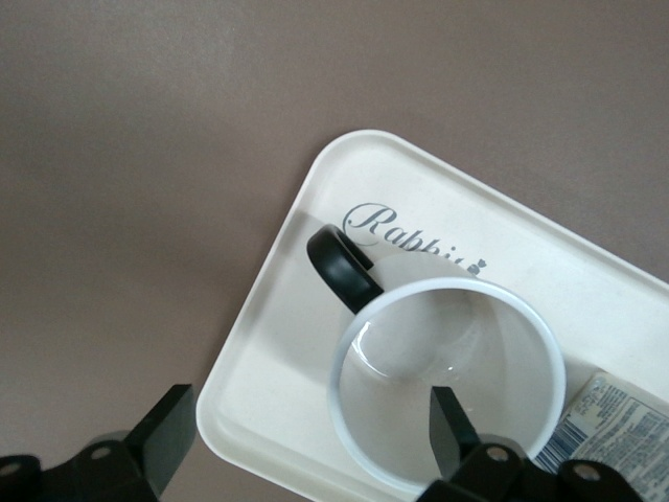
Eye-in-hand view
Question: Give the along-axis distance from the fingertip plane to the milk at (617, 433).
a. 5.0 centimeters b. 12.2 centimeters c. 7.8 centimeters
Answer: a

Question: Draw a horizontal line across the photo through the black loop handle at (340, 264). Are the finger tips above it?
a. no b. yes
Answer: a

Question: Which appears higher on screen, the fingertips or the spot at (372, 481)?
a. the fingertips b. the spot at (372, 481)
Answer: a

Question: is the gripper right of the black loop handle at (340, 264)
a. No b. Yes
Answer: a

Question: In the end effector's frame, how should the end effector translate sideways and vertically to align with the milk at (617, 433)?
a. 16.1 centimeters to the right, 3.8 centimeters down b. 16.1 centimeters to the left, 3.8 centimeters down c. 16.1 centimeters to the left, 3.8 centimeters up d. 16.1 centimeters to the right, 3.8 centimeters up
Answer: a

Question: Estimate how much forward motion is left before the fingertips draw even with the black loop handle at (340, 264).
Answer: 1.0 centimeters

